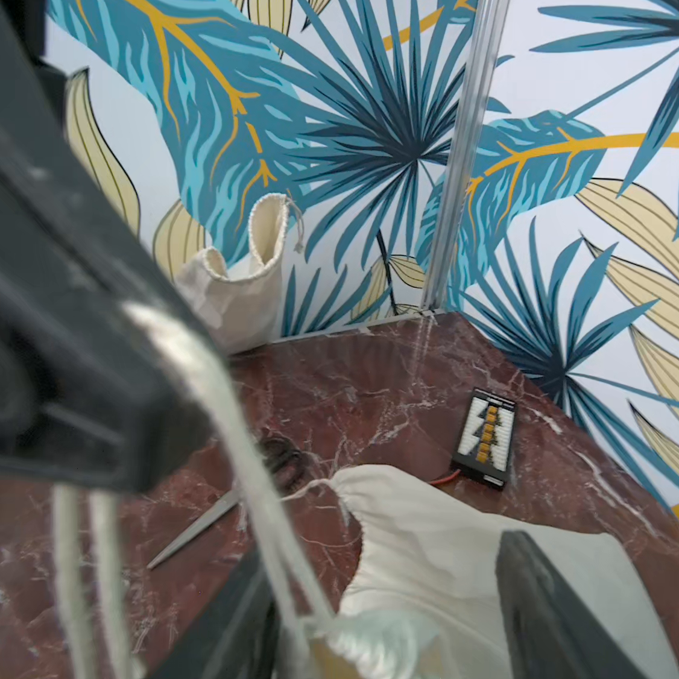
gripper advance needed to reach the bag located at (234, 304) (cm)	31.5
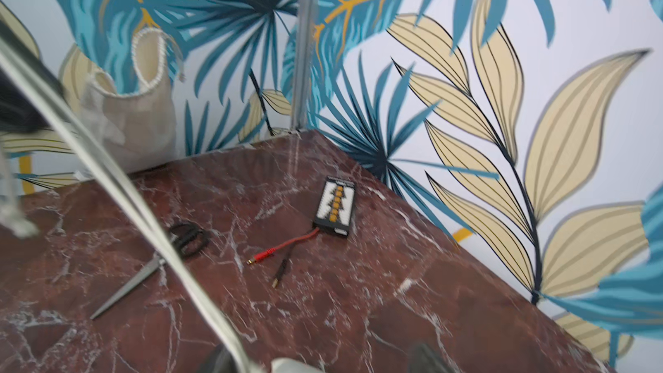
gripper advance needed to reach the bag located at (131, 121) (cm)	30.8
